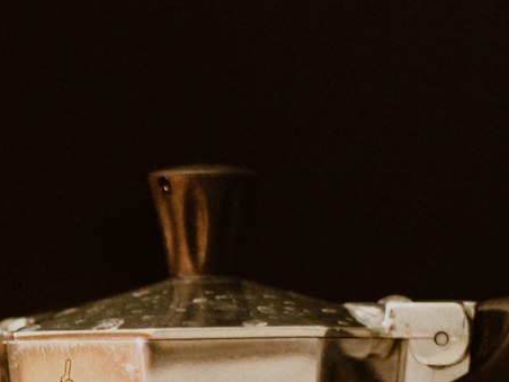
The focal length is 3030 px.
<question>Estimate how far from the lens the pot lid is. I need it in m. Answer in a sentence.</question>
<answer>I'd estimate 0.557 meters.</answer>
